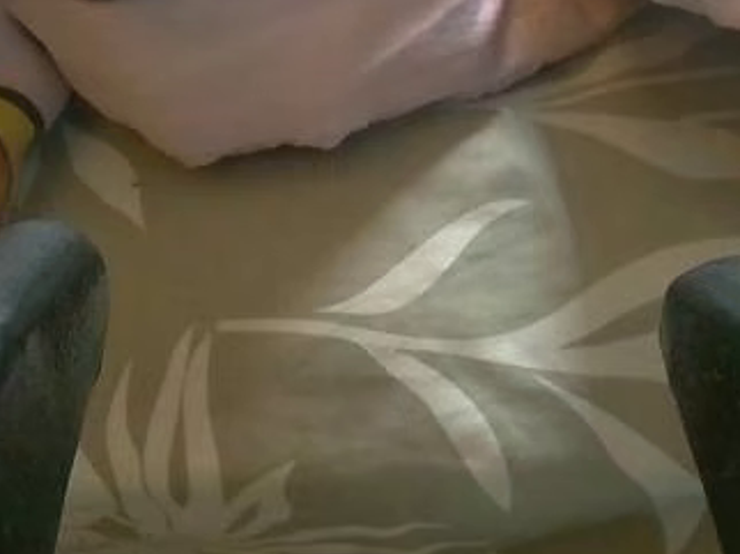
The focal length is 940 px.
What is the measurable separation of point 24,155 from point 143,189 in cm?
3.7

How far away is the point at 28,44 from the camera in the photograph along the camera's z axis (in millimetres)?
262

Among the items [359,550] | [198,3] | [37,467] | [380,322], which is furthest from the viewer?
[359,550]

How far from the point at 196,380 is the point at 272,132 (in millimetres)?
78

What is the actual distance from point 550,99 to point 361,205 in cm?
7.2

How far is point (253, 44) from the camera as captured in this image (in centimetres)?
25.4

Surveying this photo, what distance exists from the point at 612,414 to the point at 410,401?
6.0cm

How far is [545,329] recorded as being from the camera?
0.279 m

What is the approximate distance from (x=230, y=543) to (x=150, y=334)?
0.084m

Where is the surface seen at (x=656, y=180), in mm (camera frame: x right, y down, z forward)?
(86, -29, 285)

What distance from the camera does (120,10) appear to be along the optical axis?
0.241 metres

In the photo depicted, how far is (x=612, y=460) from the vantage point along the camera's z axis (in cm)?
28.2

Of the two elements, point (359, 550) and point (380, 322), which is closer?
point (380, 322)

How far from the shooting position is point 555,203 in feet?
0.940

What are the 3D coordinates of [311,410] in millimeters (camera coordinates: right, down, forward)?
(-18, 40, 280)

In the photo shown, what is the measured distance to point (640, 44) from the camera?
0.303 metres

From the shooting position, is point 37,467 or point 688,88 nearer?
point 37,467

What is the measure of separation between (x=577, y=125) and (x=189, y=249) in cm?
12.8

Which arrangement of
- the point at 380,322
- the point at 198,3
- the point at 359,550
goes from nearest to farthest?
the point at 198,3
the point at 380,322
the point at 359,550

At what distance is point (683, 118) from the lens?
11.43 inches

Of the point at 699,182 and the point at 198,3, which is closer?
the point at 198,3

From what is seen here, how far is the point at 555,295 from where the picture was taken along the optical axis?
28.0 centimetres

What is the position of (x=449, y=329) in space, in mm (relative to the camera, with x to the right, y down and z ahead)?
(23, 16, 279)
